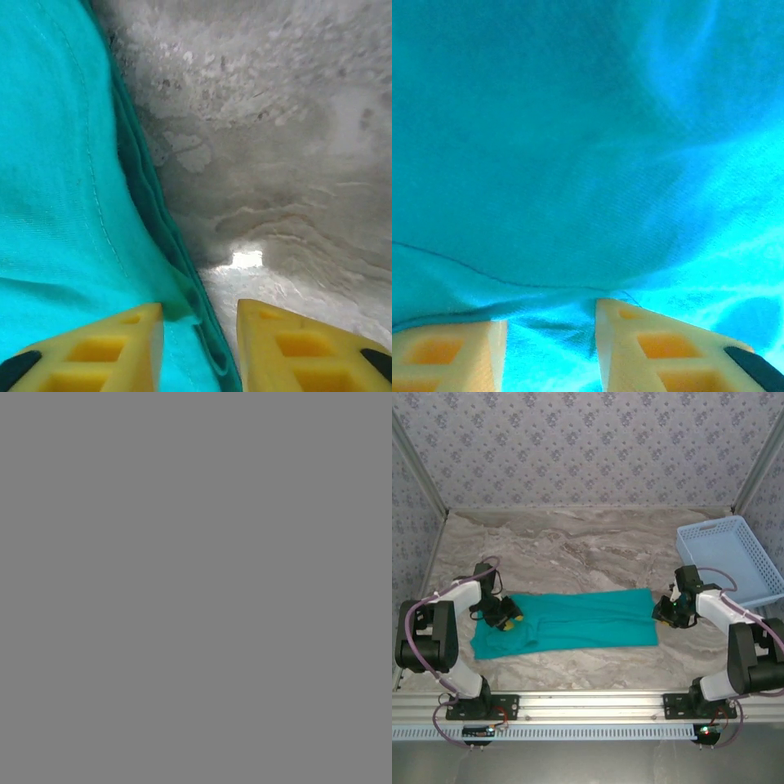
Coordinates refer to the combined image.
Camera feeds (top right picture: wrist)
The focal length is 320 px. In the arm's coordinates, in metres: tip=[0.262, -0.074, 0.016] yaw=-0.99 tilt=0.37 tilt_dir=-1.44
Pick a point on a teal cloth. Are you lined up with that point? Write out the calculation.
Teal cloth: at (523, 147)
Going straight down, the gripper lands at: (548, 316)
Error right in the picture ≈ -0.003 m
Error up in the picture ≈ 0.051 m
Picture right, in the arm's axes = (cos(yaw), sin(yaw)) = (cos(-0.99), sin(-0.99)) = (0.549, -0.836)
Picture up, in the arm's axes = (-sin(yaw), cos(yaw)) = (0.836, 0.549)
Move = error right × picture right + error up × picture up = -0.003 × (0.549, -0.836) + 0.051 × (0.836, 0.549) = (0.041, 0.031) m
Target = tip + move = (0.262, -0.074) + (0.041, 0.031) = (0.303, -0.043) m
Distance to move = √(0.041² + 0.031²) = 0.051 m
Lined up (within 0.02 m)? 0.051 ≥ 0.02, so no
